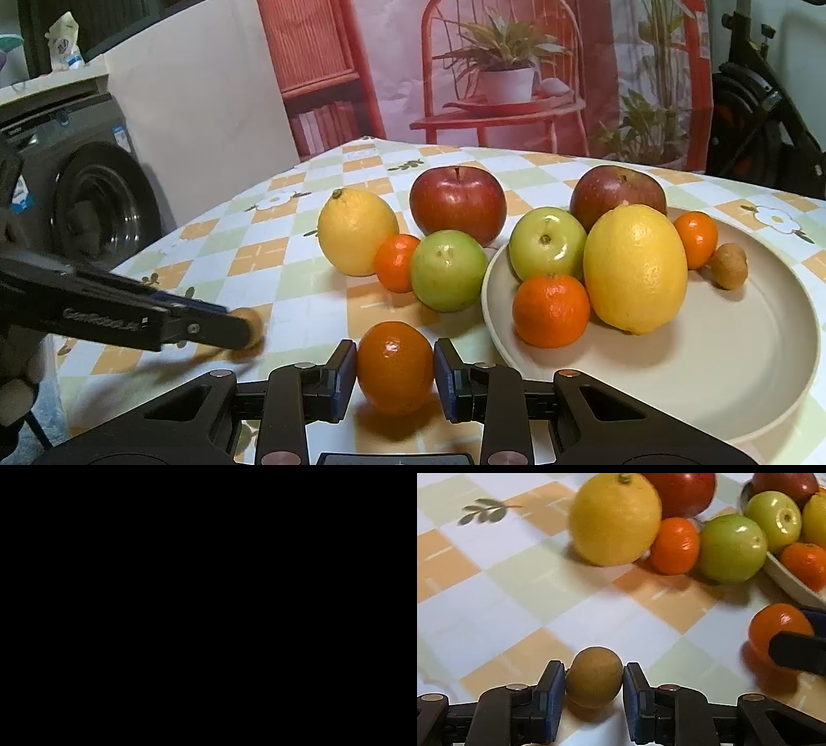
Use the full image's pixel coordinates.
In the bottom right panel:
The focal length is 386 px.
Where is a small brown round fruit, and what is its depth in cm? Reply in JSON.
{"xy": [594, 684], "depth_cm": 14.6}
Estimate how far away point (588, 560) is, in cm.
24.9
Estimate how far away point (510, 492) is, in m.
0.292
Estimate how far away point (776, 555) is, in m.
0.263
